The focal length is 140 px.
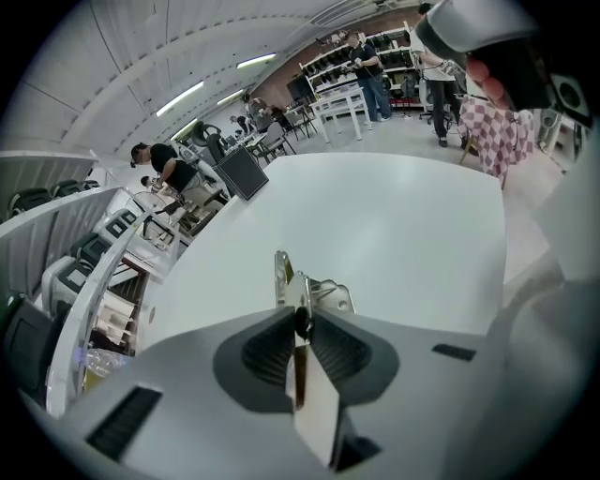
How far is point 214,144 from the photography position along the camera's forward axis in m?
0.636

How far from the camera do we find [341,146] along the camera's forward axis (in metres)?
2.070

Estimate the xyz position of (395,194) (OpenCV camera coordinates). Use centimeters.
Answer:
(12.8, -6.2, 16.6)

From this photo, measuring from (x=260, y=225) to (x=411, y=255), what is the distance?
237 millimetres

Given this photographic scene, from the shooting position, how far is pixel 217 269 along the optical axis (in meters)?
0.246

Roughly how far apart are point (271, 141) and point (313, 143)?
3.243 feet

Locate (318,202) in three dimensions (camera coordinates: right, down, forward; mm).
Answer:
(29, -63, 225)

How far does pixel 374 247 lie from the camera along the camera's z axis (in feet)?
0.469

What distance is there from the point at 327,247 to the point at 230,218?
0.926 feet

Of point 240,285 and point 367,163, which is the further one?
point 367,163

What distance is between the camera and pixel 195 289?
24.6cm

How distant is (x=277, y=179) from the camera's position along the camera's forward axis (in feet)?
1.132

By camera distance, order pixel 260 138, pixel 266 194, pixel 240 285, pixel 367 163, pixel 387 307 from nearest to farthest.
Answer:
1. pixel 387 307
2. pixel 240 285
3. pixel 367 163
4. pixel 266 194
5. pixel 260 138

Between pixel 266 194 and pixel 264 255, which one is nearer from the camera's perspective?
pixel 264 255

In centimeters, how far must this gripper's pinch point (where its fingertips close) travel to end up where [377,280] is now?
6.8

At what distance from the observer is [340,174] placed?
0.792ft

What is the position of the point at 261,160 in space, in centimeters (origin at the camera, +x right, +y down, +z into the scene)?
(-95.7, -193.7, 310.8)

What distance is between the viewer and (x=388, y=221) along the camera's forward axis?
5.93 inches

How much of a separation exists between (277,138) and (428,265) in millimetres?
2733

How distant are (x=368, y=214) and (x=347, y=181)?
8.6cm

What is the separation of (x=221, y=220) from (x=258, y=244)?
20.7 centimetres

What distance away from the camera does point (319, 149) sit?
2323 mm

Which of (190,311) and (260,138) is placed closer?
(190,311)

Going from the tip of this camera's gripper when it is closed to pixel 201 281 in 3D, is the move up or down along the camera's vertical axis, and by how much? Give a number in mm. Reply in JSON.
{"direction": "down", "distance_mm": 31}

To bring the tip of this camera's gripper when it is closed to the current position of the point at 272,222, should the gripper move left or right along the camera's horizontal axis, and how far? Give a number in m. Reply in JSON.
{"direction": "left", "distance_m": 0.058}

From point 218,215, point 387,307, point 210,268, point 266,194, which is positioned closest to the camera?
point 387,307

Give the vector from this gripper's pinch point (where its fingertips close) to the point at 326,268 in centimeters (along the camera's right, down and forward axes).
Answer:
(2.1, -2.2, 4.5)
